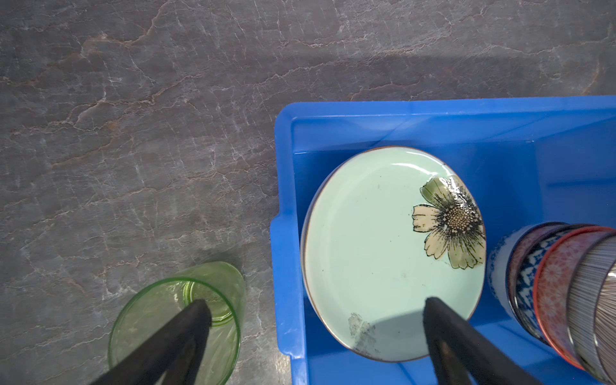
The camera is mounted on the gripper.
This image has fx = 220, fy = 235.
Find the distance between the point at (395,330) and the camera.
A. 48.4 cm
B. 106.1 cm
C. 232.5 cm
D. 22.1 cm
D.
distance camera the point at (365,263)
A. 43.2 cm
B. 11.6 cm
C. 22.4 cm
C.
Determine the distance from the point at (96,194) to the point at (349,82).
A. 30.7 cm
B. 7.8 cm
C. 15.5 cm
A.
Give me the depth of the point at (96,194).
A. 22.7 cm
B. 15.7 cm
A.
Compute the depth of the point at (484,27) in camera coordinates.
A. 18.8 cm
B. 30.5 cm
B.
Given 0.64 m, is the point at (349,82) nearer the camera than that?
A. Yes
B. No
A.
